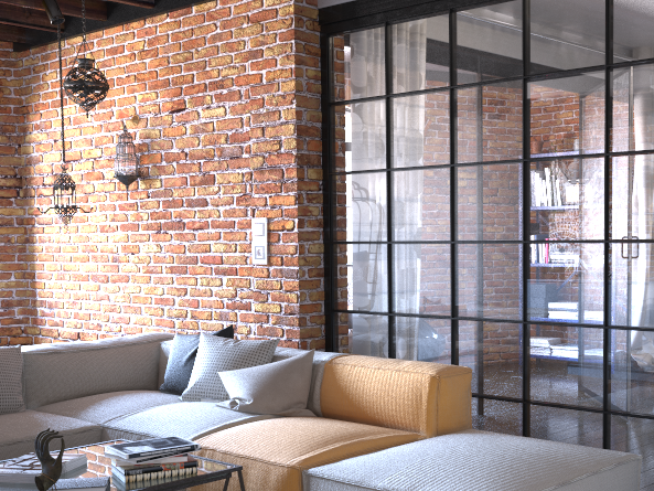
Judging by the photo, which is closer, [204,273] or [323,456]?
[323,456]

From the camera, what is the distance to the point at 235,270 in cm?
569

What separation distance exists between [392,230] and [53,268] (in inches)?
121

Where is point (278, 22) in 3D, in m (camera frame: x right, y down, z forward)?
(-0.25, -1.19, 5.38)

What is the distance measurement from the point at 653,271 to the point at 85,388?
3011mm

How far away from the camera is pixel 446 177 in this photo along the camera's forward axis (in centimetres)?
483

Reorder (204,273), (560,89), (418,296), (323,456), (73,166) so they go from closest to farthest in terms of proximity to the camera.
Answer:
(323,456)
(560,89)
(418,296)
(204,273)
(73,166)

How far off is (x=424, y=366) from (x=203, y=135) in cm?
226

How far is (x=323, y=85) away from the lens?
17.8ft

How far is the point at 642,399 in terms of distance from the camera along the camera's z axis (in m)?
4.06

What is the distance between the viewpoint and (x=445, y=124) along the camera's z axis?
483 centimetres

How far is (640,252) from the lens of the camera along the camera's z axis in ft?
13.4

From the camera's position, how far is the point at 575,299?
430 cm

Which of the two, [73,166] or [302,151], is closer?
[302,151]

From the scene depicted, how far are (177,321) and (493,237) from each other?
91.4 inches

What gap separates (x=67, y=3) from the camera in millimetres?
6292

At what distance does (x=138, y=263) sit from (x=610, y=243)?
3288 millimetres

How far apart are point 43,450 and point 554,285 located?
2.37 meters

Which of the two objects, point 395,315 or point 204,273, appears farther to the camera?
point 204,273

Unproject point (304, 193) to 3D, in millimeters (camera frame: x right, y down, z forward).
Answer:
(-116, -278, 5351)

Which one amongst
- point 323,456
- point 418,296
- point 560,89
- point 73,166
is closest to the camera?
point 323,456

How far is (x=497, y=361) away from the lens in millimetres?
4611

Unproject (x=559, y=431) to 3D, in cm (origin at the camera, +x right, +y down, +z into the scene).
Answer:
(106, 85, 436)
